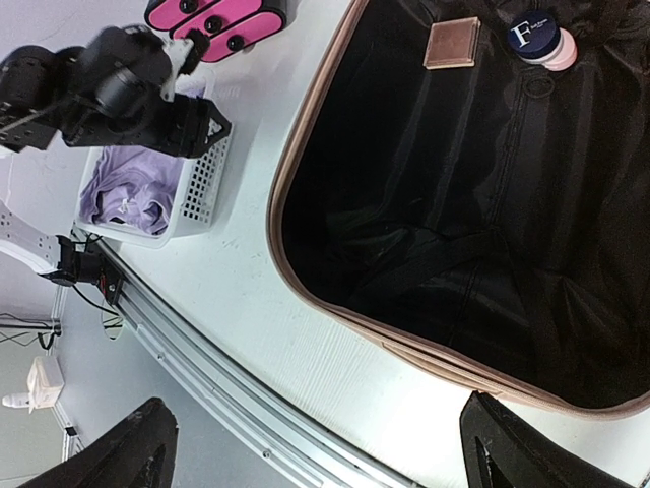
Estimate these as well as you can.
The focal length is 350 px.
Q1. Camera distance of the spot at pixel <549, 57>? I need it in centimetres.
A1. 28.4 cm.

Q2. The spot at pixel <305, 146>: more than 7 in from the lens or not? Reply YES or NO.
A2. YES

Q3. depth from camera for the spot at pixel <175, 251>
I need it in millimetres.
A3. About 556 mm from the camera.

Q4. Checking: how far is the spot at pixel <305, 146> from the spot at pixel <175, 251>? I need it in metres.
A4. Somewhere around 0.335 m.

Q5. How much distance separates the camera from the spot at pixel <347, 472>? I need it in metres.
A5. Looks like 0.353 m.

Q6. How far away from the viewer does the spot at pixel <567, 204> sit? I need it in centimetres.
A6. Approximately 28.3 cm.

